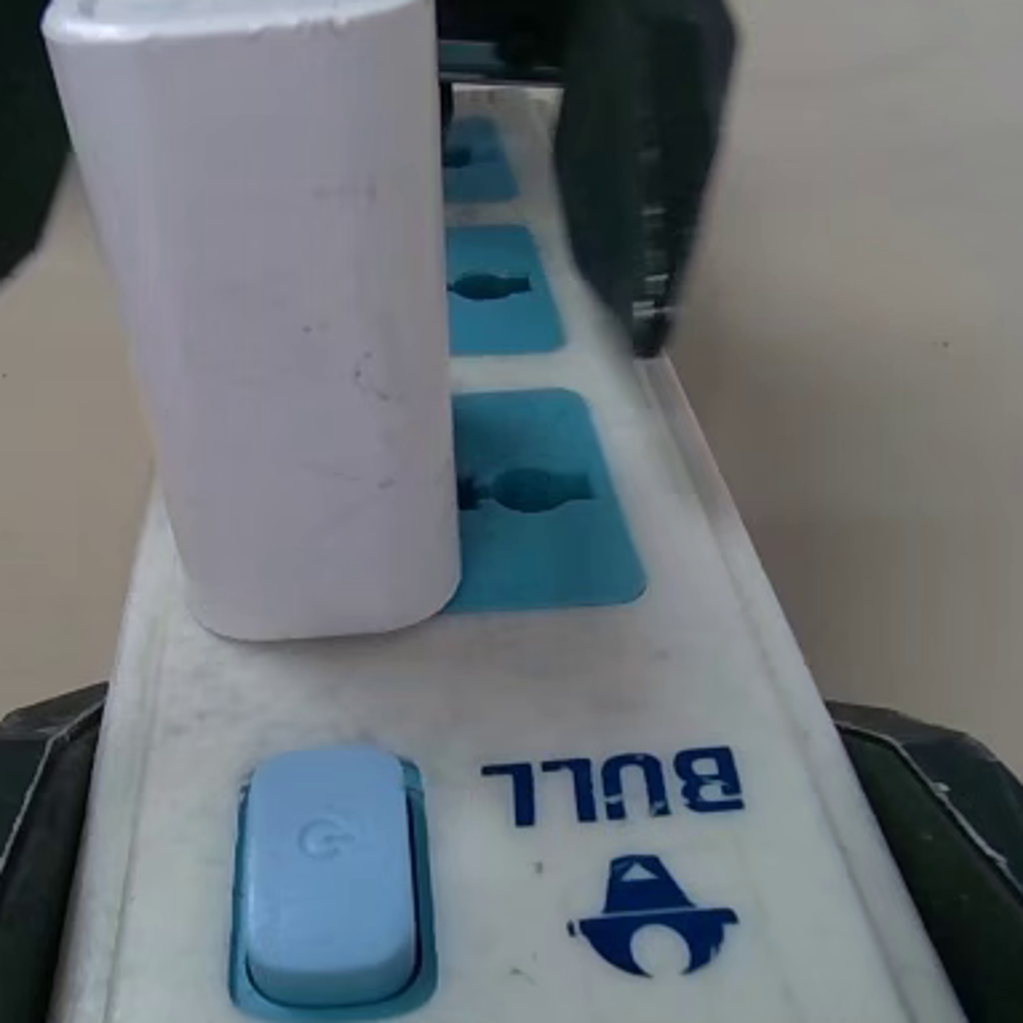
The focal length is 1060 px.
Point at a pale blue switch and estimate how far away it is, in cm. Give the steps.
Pixel: (327, 848)
Edges: (329, 749), (329, 1005)
Span in pixels = 1005 - 749 = 256 px
True span ≈ 1.7 cm
Depth = focal length · true span / span in pixels = 1060 · 1.7 / 256 = 7.0 cm
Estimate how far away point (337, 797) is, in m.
0.071
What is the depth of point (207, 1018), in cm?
6.4
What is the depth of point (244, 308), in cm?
6.9
